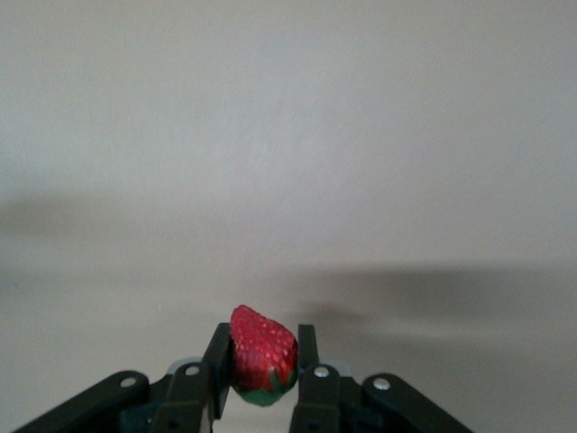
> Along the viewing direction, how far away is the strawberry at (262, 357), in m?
About 0.124 m
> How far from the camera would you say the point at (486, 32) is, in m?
About 0.203 m
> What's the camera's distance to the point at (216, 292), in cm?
About 23.2 cm
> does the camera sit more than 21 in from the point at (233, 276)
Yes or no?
No
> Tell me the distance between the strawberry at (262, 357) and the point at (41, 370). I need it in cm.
About 22.4 cm
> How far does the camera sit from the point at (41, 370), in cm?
About 25.3 cm
